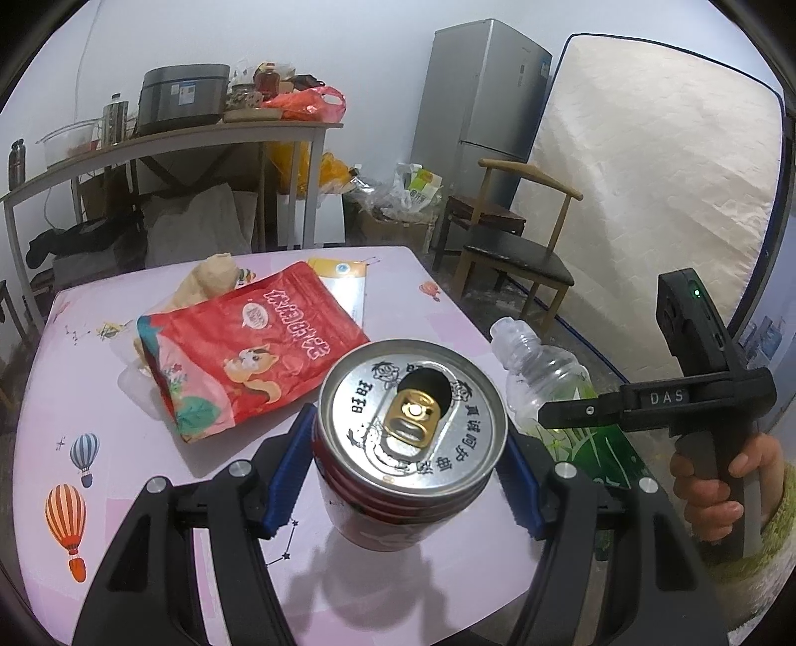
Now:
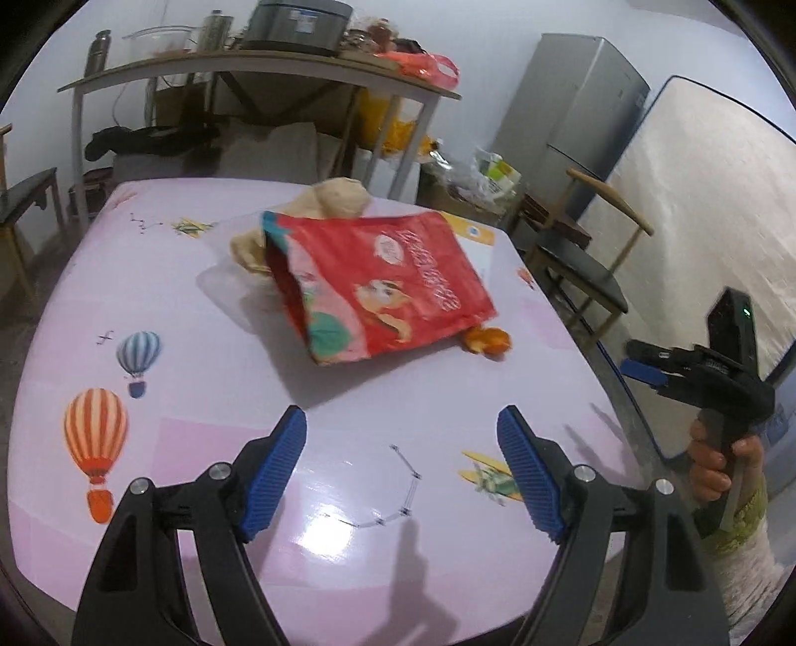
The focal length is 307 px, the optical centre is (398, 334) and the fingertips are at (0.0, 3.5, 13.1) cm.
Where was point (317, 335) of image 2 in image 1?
[185, 417]
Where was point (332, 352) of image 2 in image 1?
[200, 429]
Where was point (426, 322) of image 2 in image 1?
[296, 377]
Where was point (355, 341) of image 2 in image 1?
[223, 414]
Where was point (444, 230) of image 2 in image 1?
[309, 279]
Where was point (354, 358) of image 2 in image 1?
[221, 429]
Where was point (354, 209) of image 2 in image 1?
[227, 284]
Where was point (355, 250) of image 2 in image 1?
[223, 326]
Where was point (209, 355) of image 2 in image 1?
[131, 444]
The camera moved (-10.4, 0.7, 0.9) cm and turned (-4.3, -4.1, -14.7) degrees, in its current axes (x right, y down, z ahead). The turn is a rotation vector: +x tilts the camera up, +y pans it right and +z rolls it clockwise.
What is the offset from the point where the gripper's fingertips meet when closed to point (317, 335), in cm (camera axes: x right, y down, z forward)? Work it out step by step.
Same point in image 1: (185, 417)
Lens distortion: too large to triangulate
Estimated depth ~ 18.8 cm
Right of the camera ~ -5.1 cm
Down from the camera ~ 0.0 cm
From the fingertips = (right, down, depth) - fingertips = (-5.1, 0.0, 18.8) - (0.0, 3.5, 13.1) = (-5.1, -3.5, 5.7) cm
Is that point where the fingertips would close? no
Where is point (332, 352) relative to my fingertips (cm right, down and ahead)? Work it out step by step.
Same point in image 1: (200, 429)
Lens distortion: too large to triangulate
Estimated depth ~ 19.3 cm
Right of the camera ~ -4.3 cm
Down from the camera ~ 1.1 cm
From the fingertips = (right, down, depth) - fingertips = (-4.3, 1.1, 19.3) - (0.0, 3.5, 13.1) = (-4.3, -2.4, 6.2) cm
Is that point where the fingertips would close? no
